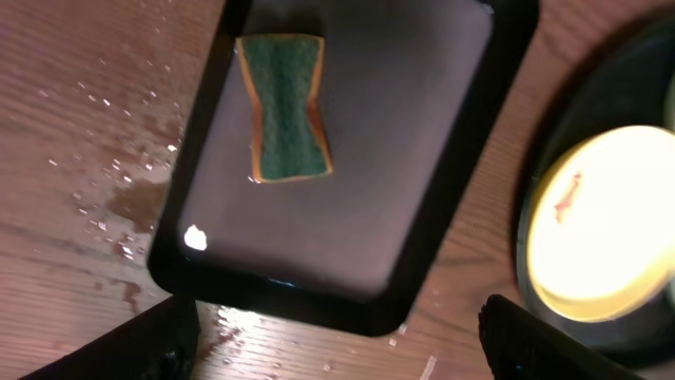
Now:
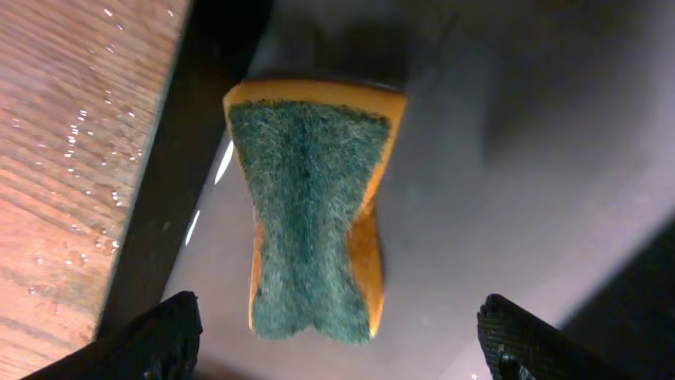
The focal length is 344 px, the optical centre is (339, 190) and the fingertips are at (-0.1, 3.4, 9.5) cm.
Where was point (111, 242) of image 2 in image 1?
[150, 158]
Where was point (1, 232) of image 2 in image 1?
[68, 163]
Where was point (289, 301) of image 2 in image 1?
[281, 153]
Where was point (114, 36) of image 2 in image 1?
[160, 23]
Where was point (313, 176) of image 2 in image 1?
[286, 76]
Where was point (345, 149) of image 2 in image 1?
[300, 55]
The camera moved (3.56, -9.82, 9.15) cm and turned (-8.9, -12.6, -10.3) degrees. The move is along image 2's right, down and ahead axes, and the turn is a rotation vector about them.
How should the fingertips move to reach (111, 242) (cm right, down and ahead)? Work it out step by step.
Match in image 1: (150, 158)
Lens distortion: small
Corrected for the turn = (150, 158) rotated by (8.9, 12.6, 10.3) degrees = (247, 83)
Disparity in y = 83 - 242 = -159 px
Pixels from centre = 83 - 190 = -107 px
Depth = (focal length * move down - pixels from centre * move ahead) / disparity = (344 * (-9.82) - (-107) * 9.15) / (-159) = (-3378.08 - (-979.05)) / (-159) = -2399.03 / (-159) = 15.1 cm
Right of the camera ~ -10.2 cm
Down from the camera ~ 2.3 cm
Offset = (right, down, depth) - fingertips = (-10.2, 2.3, 15.1) - (-0.1, 3.4, 9.5) = (-10.1, -1.1, 5.6) cm
Is that point where the fingertips would close? no
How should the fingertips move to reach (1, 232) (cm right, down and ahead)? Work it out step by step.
Match in image 1: (68, 163)
Lens distortion: small
Corrected for the turn = (68, 163) rotated by (8.9, 12.6, 10.3) degrees = (180, 78)
Disparity in x = 180 - 1 = 179 px
Pixels from centre = 180 - 339 = -159 px
Depth = (focal length * move right - pixels from centre * move ahead) / disparity = (344 * 3.56 - (-159) * 9.15) / 179 = (1224.64 - (-1454.85)) / 179 = 2679.49 / 179 = 15.0 cm
Right of the camera ~ -15.0 cm
Down from the camera ~ 1.8 cm
Offset = (right, down, depth) - fingertips = (-15.0, 1.8, 15.0) - (-0.1, 3.4, 9.5) = (-14.9, -1.6, 5.5) cm
Is that point where the fingertips would close? no
